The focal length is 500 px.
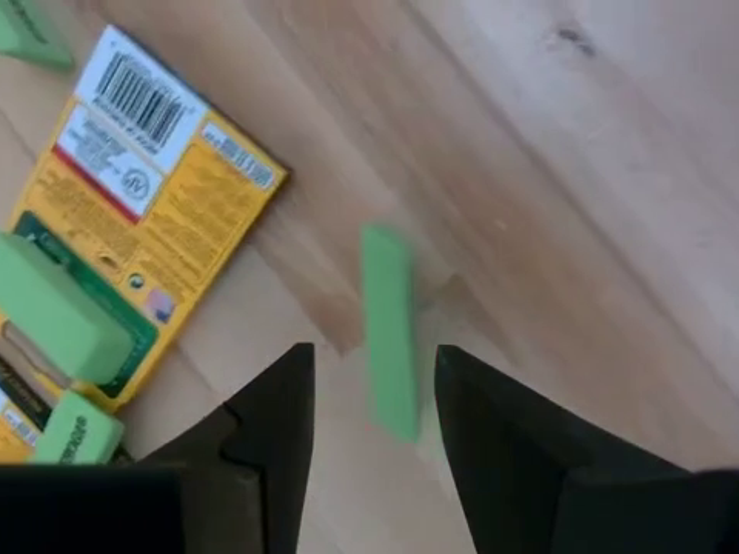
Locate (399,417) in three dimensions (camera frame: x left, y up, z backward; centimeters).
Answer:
(-0.8, -4.0, -14.4)

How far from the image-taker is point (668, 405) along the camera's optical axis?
0.451ft

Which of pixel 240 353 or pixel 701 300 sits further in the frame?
pixel 240 353

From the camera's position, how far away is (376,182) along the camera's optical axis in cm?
14.2

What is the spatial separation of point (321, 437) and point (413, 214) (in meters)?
0.08

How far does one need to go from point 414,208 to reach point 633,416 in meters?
0.08

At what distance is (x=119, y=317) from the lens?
155 mm

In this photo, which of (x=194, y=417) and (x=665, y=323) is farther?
(x=194, y=417)

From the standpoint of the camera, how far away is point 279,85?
0.14 metres

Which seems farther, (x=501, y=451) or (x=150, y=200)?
(x=150, y=200)

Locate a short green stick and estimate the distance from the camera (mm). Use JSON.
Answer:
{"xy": [390, 330], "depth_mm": 142}

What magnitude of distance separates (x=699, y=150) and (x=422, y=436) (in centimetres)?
10.4

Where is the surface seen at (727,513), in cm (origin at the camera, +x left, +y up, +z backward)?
(-2.7, -1.8, -3.9)

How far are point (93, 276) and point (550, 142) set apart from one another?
0.14m

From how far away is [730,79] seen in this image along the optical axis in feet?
0.40

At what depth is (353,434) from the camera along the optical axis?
157 millimetres

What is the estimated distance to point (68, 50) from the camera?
0.505 feet

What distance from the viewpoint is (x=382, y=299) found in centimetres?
14.1
